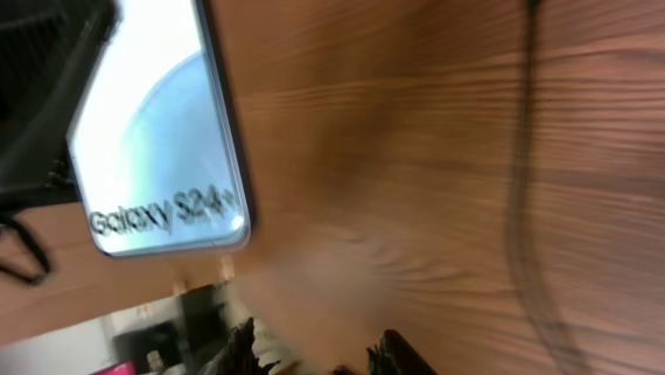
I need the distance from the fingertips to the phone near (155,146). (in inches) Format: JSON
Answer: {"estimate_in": 3.3}
